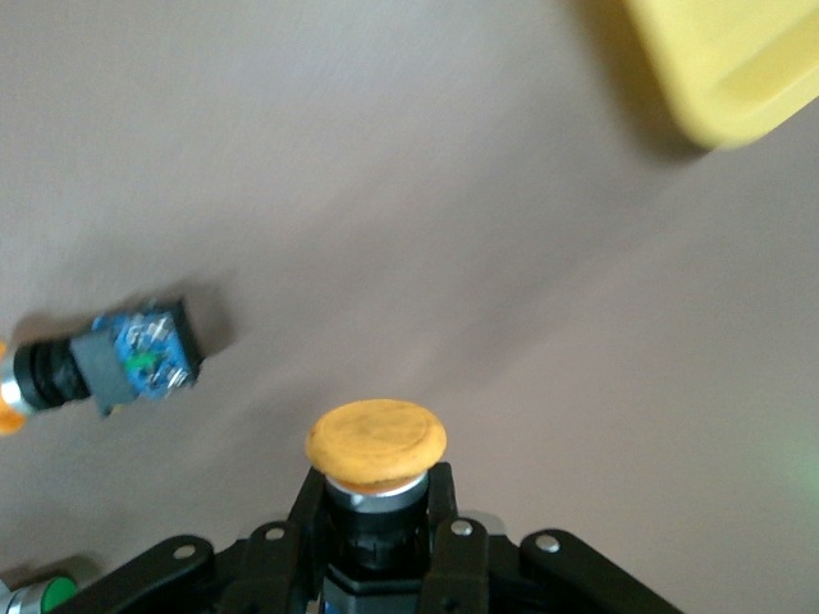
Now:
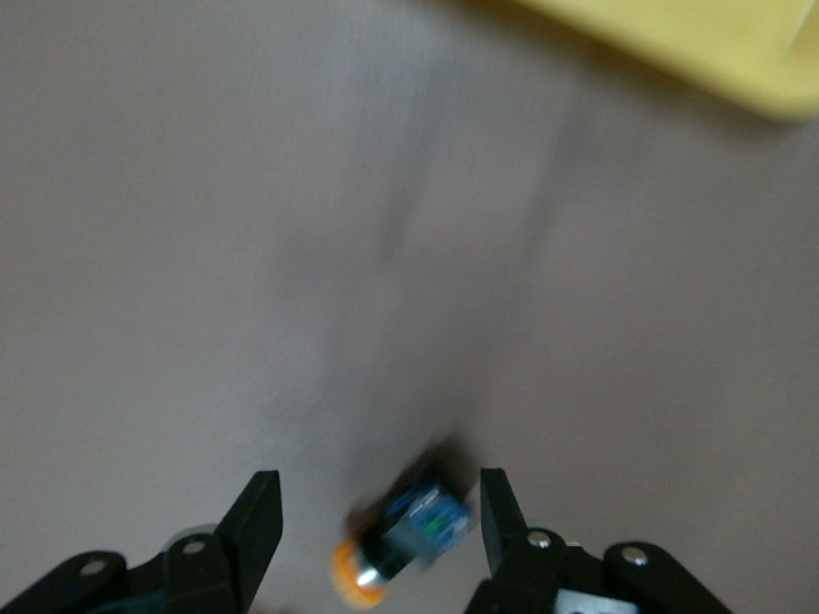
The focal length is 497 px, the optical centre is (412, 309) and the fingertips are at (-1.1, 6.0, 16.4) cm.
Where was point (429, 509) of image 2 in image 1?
[149, 336]
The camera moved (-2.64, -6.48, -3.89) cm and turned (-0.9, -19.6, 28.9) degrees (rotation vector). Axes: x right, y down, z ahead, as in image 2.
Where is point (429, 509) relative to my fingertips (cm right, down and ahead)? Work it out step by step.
Same point in image 1: (149, 336)
Lens distortion: small
Corrected for the turn = (149, 336) rotated by (0.9, 19.6, -28.9) degrees = (371, 398)
Parallax in y = 398 - 509 = -111 px
Pixels from centre = 398 - 309 = 89 px
Depth = (focal length · move down - pixels from centre · move ahead) / parallax = (497 · (-6.48) - 89 · (-3.89)) / (-111) = (-3220.56 - (-346.21)) / (-111) = -2874.35 / (-111) = 25.9 cm
Right of the camera = (x - centre x) · depth / focal length = (429 - 412) · 25.9 / 497 = 0.9 cm
Down from the camera = (y - centre y) · depth / focal length = (509 - 309) · 25.9 / 497 = 10.4 cm
From the fingertips = (right, down, depth) - fingertips = (0.9, 10.4, 25.9) - (-1.1, 6.0, 16.4) = (2.0, 4.4, 9.5) cm
Between the fingers? no
